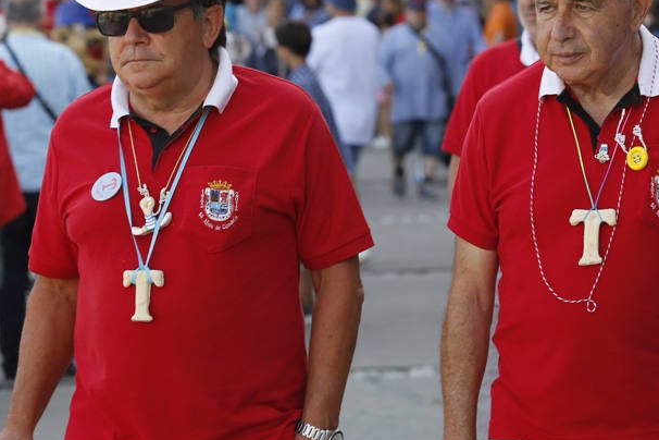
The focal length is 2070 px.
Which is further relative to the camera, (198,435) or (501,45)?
(501,45)

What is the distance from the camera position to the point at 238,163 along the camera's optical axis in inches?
169

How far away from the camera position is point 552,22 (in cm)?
431

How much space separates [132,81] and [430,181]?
54.1 feet

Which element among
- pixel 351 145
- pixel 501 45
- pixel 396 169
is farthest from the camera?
pixel 396 169

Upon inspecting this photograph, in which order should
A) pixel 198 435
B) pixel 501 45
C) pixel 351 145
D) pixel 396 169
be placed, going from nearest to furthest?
pixel 198 435 → pixel 501 45 → pixel 351 145 → pixel 396 169

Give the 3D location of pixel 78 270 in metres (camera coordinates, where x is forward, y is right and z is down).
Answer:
(4.48, -0.54, 0.11)

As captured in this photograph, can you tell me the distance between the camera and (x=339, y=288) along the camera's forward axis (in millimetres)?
4437

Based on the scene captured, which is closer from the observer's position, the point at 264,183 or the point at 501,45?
the point at 264,183

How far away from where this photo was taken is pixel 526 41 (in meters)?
8.22

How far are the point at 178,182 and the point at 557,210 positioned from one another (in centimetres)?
78

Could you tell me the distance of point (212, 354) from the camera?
13.9 ft

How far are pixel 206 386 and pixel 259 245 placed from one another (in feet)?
1.01

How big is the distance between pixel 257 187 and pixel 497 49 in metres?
4.39

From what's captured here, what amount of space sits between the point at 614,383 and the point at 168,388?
2.98 feet

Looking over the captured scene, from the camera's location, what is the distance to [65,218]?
4419mm

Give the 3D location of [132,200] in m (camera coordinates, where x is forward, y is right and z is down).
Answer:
(4.28, -0.40, -0.04)

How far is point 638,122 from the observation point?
4283 mm

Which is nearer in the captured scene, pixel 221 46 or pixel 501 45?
pixel 221 46

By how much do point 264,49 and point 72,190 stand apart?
1131 centimetres

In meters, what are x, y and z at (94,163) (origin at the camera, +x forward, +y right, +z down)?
(4.35, -0.49, -0.12)

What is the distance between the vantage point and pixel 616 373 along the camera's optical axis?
4.19 meters

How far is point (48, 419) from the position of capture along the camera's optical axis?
9.84 meters
